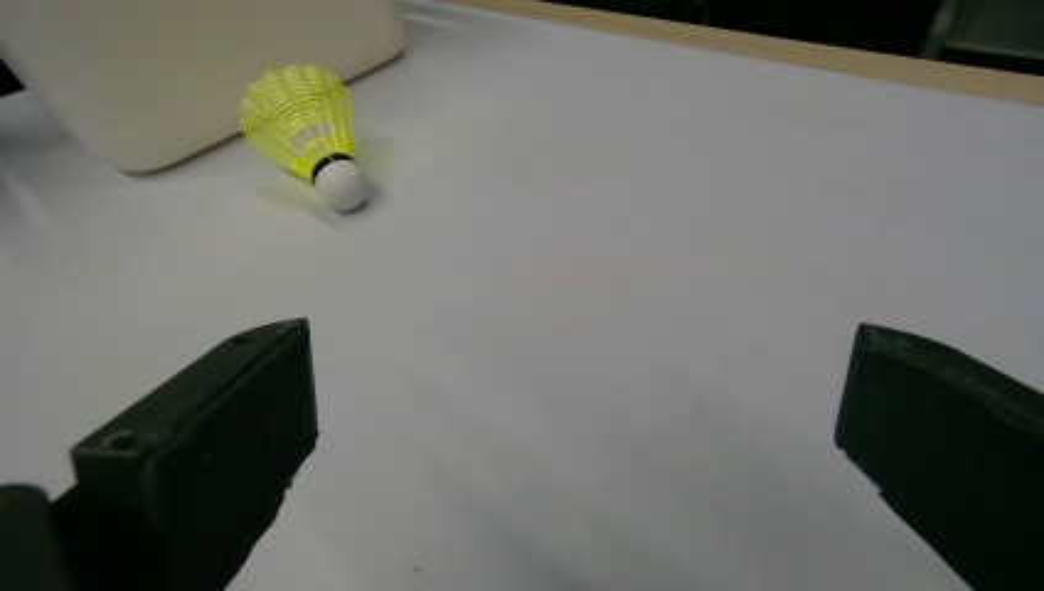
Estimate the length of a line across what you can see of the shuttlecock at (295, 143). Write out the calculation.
Real size ≈ 5.1 cm
Edges: (262, 150), (351, 132)
Apparent size = √((351 - 262)² + (150 - 132)²) = 91 px
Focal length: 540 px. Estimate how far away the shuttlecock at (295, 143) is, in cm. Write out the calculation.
Distance = focal length · real size / apparent size = 540 · 5.1 / 91 = 30.3 cm
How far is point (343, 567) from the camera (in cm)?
15.8
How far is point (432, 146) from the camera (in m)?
0.334
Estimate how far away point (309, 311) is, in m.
0.240
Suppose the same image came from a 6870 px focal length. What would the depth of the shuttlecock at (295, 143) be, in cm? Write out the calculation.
Distance = focal length · real size / apparent size = 6870 · 5.1 / 91 = 385.0 cm
